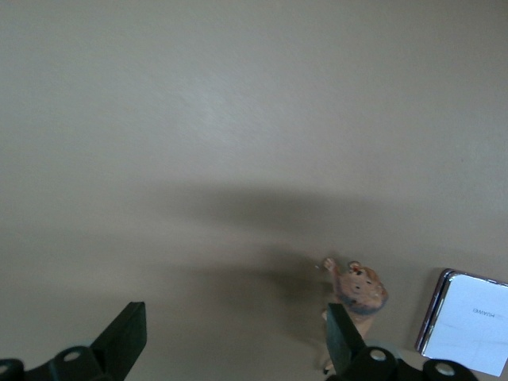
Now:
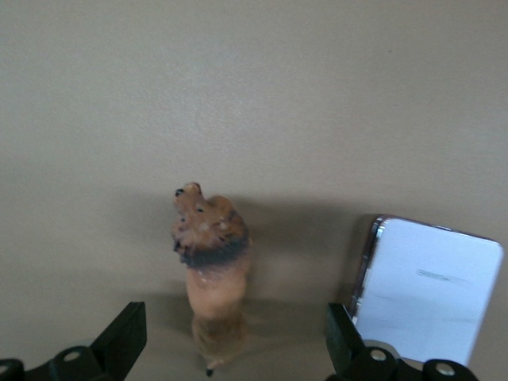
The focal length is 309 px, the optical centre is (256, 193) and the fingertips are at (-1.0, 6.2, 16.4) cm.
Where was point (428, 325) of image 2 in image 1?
[478, 345]
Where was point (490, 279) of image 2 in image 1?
out of view
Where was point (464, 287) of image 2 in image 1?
[504, 321]
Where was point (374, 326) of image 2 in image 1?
[441, 344]
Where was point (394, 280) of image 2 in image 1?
[457, 314]
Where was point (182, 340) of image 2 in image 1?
[304, 348]
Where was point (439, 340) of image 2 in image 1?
[485, 355]
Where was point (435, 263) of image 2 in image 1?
[486, 305]
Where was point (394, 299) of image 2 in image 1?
[455, 327]
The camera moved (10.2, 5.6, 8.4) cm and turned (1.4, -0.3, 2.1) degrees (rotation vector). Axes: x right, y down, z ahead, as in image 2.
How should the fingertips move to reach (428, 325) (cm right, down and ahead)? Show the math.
Match in image 1: (478, 345)
Lens distortion: small
With the camera's turn undone = (478, 345) rotated by (-1.4, 0.3, -2.1) degrees = (489, 347)
Shift in x = 489 - 428 = 61 px
Pixels from centre = 489 - 256 = 233 px
Depth = (focal length * move right - pixels from centre * move ahead) / shift = (309 * 10.2 - 233 * 8.4) / 61 = (3151.8 - 1957.2) / 61 = 1194.6 / 61 = 19.6 cm
Right of the camera ≈ 11.1 cm
Down from the camera ≈ 8.4 cm
From the fingertips = (right, down, depth) - fingertips = (11.1, 8.4, 19.6) - (-1.0, 6.2, 16.4) = (12.1, 2.2, 3.2) cm
If I closed now, would that point be between the fingertips? no
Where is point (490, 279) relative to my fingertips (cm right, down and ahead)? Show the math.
Match in image 1: out of view, so can't triangulate
Depth by eye ≈ 18.6 cm
Right of the camera ≈ 14.3 cm
Down from the camera ≈ 5.2 cm
From the fingertips = (right, down, depth) - fingertips = (14.3, 5.2, 18.6) - (-1.0, 6.2, 16.4) = (15.3, -1.0, 2.2) cm
If I closed now, would that point be between the fingertips? no
